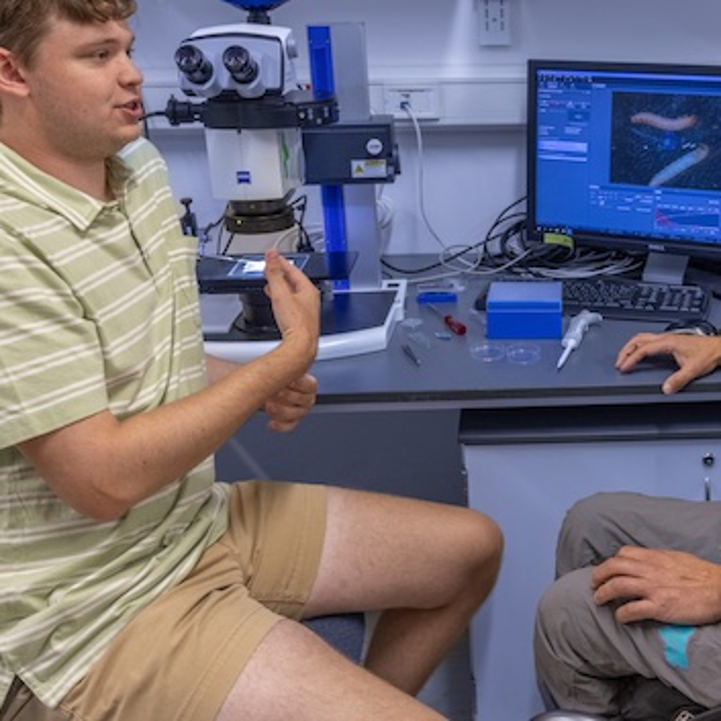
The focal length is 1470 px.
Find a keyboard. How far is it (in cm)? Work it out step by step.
Pixel: (630, 299)
Endpoints: (485, 293), (707, 303)
Size in pixels = √((707 - 485)² + (303 - 293)²) = 222 px
Real size ≈ 38.0 cm
Distance = focal length × real size / size in pixels = 1470 × 38.0 / 222 = 251.6 cm
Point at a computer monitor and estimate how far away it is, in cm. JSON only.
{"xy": [670, 160], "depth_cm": 255.3}
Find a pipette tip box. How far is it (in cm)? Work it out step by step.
Pixel: (525, 311)
Endpoints: (487, 311), (562, 309)
Size in pixels = √((562 - 487)² + (311 - 309)²) = 75 px
Real size ≈ 12.3 cm
Distance = focal length × real size / size in pixels = 1470 × 12.3 / 75 = 241.1 cm
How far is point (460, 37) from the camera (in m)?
2.759
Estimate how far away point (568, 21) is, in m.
2.757
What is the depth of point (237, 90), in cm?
222.1
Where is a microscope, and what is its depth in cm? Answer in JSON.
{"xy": [280, 164], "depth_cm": 228.8}
